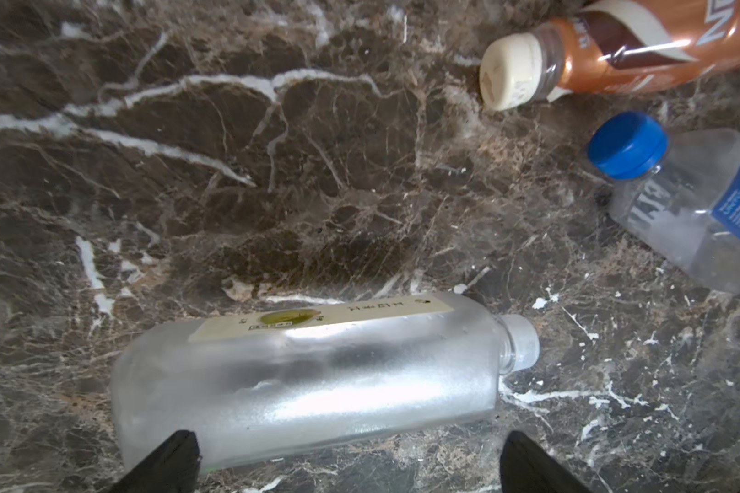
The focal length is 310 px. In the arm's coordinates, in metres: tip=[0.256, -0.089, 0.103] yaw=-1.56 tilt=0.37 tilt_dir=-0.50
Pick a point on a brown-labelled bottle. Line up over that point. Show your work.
Brown-labelled bottle: at (631, 46)
Where the gripper would land: (331, 398)
Gap right in the picture ≈ 0.154 m
Gap up in the picture ≈ 0.146 m
Picture right, in the arm's axes = (cos(yaw), sin(yaw)) = (cos(-1.56), sin(-1.56)) = (0.011, -1.000)
Picture up, in the arm's axes = (-sin(yaw), cos(yaw)) = (1.000, 0.011)
Move = gap right × picture right + gap up × picture up = 0.154 × (0.011, -1.000) + 0.146 × (1.000, 0.011) = (0.148, -0.152) m
New position = tip + move = (0.256, -0.089) + (0.148, -0.152) = (0.404, -0.241) m
Distance to move = √(0.148² + (-0.152)²) = 0.212 m
Lined up before the move (within 0.02 m)? 0.212 ≥ 0.02, so no
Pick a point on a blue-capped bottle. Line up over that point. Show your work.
Blue-capped bottle: at (701, 197)
Where the gripper would land: (331, 398)
Gap right in the picture ≈ 0.204 m
Gap up in the picture ≈ 0.079 m
Picture right, in the arm's axes = (cos(yaw), sin(yaw)) = (cos(-1.56), sin(-1.56)) = (0.011, -1.000)
Picture up, in the arm's axes = (-sin(yaw), cos(yaw)) = (1.000, 0.011)
Move = gap right × picture right + gap up × picture up = 0.204 × (0.011, -1.000) + 0.079 × (1.000, 0.011) = (0.081, -0.203) m
New position = tip + move = (0.256, -0.089) + (0.081, -0.203) = (0.337, -0.292) m
Distance to move = √(0.081² + (-0.203)²) = 0.219 m
Lined up before the move (within 0.02 m)? 0.219 ≥ 0.02, so no
